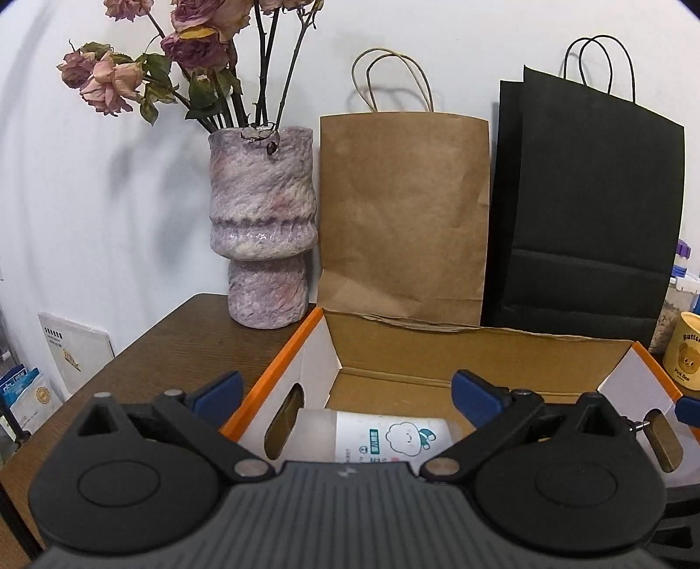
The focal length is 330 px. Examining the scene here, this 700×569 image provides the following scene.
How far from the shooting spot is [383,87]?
1.201 ft

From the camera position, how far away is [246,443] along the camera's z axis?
16.3 centimetres

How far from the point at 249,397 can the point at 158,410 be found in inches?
4.17

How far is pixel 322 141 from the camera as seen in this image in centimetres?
37.5

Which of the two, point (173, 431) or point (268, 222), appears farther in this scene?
point (268, 222)

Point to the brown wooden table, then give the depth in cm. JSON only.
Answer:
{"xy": [144, 362], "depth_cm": 31.6}

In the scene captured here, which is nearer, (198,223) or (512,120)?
(512,120)

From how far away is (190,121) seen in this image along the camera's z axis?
42.6 centimetres

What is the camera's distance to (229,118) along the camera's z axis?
0.31 metres

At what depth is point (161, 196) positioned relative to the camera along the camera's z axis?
1.580ft

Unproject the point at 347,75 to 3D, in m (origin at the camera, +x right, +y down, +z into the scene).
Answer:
(-0.001, -0.288, 0.366)

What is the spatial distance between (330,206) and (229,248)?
0.13 metres

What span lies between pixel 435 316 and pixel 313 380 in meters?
0.18

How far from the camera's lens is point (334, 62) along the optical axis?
14.22 inches

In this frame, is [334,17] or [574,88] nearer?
[574,88]

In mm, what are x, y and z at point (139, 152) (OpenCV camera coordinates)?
(-373, -249, 457)

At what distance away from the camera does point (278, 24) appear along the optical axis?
345 mm

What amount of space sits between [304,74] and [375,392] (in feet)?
1.34
